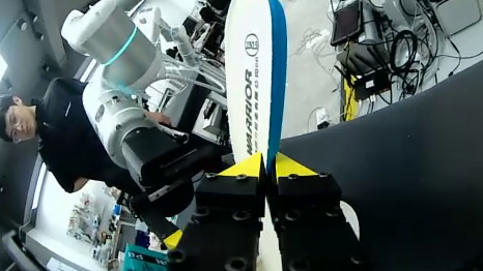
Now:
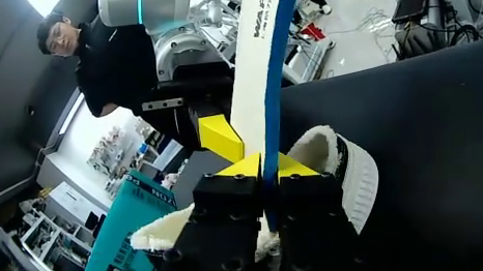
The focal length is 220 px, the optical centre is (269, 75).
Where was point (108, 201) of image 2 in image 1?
[101, 269]
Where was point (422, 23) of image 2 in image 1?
[360, 40]
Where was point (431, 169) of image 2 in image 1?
[396, 204]
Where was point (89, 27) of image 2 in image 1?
[43, 103]
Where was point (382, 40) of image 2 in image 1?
[324, 60]
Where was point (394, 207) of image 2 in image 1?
[376, 234]
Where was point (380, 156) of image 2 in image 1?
[355, 201]
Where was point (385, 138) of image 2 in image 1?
[355, 187]
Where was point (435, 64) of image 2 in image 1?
[385, 120]
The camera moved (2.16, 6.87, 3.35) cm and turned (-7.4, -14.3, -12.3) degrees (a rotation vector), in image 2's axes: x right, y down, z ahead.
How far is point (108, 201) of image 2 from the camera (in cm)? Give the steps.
Match in image 1: (101, 269)
Lens distortion: too large to triangulate
Depth by eye ≈ 283.7 cm
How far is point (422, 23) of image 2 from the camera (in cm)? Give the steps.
Match in image 1: (360, 40)
Lens distortion: too large to triangulate
Depth by eye ≈ 75.6 cm
